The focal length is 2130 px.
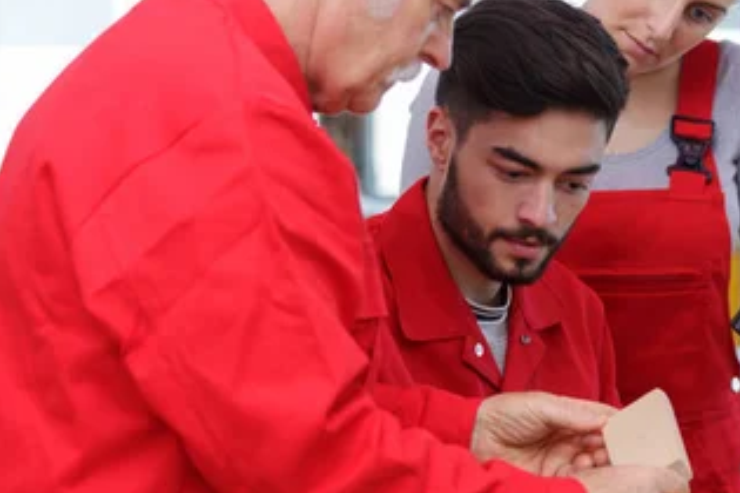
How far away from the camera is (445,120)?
2.28m

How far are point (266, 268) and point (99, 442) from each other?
199 mm

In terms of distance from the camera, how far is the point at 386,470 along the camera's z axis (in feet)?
5.27

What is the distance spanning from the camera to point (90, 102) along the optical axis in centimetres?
166

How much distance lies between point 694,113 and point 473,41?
0.39 metres

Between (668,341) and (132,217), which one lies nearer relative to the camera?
(132,217)

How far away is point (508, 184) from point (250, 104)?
2.09 feet

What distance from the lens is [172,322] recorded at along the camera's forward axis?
157 centimetres

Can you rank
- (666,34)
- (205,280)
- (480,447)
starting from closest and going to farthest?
(205,280), (480,447), (666,34)

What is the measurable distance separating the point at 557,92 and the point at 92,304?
0.74m

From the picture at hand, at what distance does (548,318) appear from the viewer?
7.57 ft

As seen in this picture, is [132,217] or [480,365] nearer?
[132,217]

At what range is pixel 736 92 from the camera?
258 centimetres

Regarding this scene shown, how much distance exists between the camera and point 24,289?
5.45ft

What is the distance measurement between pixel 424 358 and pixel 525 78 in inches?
12.2

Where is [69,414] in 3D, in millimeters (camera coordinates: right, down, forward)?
(-231, 129, 1652)

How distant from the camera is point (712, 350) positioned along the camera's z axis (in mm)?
2554

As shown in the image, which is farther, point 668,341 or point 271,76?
point 668,341

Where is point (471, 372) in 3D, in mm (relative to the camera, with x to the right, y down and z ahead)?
(106, 132, 2237)

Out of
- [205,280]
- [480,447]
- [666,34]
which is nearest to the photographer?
[205,280]

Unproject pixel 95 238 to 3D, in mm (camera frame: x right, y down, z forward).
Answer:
(-205, -6, 1602)

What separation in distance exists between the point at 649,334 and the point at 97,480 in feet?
3.42

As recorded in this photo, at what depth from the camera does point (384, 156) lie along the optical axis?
19.1ft
